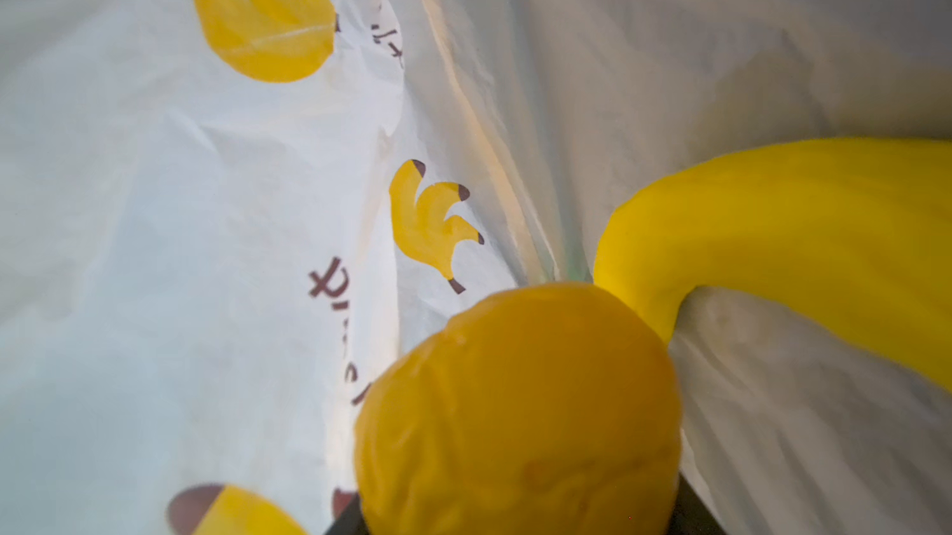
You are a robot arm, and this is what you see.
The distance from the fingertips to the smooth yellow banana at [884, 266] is 3.2in.
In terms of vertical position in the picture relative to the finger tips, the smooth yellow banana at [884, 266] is further up.
